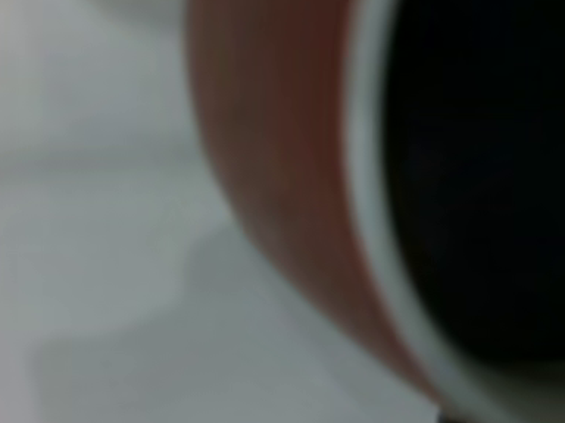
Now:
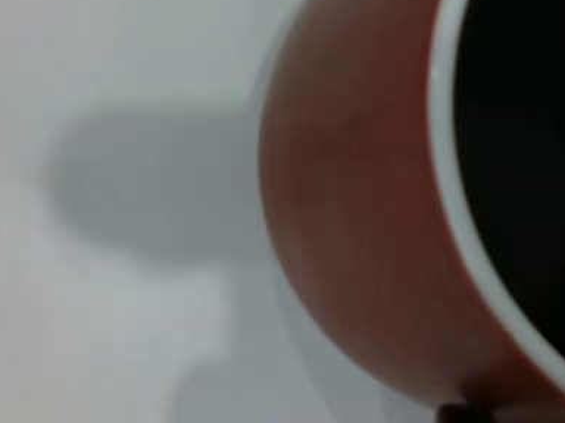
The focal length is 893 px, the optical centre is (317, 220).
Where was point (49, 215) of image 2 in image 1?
out of view
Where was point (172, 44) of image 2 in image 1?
out of view
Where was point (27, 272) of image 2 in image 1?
out of view
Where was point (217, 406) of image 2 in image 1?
out of view
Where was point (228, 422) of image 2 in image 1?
out of view
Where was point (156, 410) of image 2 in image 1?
out of view
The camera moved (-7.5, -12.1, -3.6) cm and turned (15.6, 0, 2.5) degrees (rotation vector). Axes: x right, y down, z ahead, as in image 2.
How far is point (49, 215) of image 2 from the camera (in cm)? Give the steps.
Match in image 1: out of view, so can't triangulate
Estimated depth ≈ 17.6 cm
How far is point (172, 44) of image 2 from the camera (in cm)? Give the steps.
Match in image 1: out of view, so can't triangulate
Estimated depth ≈ 18.1 cm
